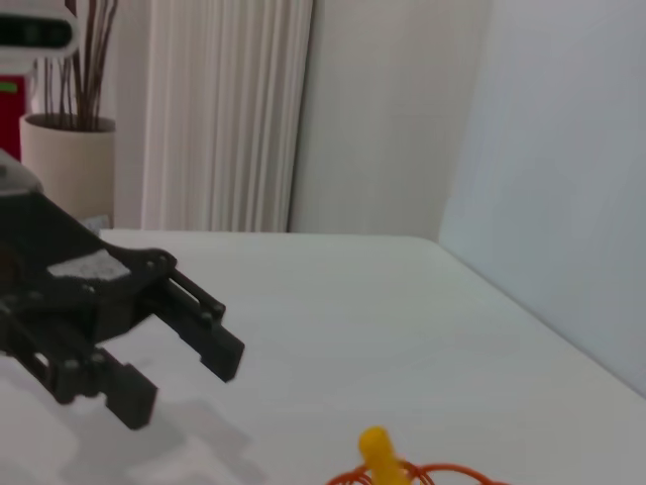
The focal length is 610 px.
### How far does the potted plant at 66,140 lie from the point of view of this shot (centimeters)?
about 198.1 cm

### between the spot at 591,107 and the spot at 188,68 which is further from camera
the spot at 188,68

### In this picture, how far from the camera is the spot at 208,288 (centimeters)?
about 52.7 cm

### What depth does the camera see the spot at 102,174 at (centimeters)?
about 203.6 cm

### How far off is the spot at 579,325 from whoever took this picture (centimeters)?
about 51.8 cm

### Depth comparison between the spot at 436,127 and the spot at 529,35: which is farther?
the spot at 436,127

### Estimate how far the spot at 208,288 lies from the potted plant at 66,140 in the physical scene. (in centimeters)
about 167.3 cm

